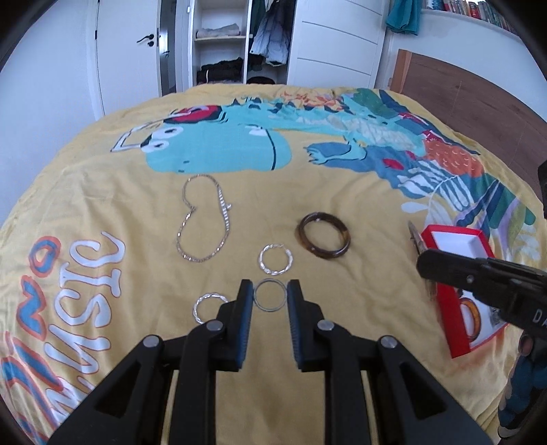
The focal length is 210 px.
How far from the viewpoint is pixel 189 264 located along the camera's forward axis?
0.760 feet

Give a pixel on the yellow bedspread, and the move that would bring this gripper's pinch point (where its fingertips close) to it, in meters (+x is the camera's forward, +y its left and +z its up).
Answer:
[342,192], offset (0.212, -0.123, 0.101)

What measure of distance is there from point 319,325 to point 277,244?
18.4cm

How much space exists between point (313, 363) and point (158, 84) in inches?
72.66

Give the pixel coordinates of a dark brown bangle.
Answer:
[323,240]

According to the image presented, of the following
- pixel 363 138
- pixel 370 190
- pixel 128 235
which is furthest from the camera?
pixel 363 138

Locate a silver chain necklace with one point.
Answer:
(205, 219)

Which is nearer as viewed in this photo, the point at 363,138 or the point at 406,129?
the point at 363,138

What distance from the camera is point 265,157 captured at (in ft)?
1.29

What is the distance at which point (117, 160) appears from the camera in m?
0.37

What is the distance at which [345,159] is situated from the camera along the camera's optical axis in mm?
422

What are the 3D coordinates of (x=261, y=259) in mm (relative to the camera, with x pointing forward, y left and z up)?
(244, 11, -34)

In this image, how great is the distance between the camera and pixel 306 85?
3.988ft

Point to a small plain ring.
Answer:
[270, 295]

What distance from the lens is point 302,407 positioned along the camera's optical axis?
0.14 meters

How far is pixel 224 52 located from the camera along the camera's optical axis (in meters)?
1.17

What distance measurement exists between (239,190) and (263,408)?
0.947ft

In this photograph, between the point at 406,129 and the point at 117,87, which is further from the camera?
the point at 117,87

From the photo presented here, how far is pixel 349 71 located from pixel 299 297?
1710 millimetres

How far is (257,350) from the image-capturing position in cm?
17.3

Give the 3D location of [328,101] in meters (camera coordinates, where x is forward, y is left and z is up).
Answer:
(0.787, -0.256, 0.577)
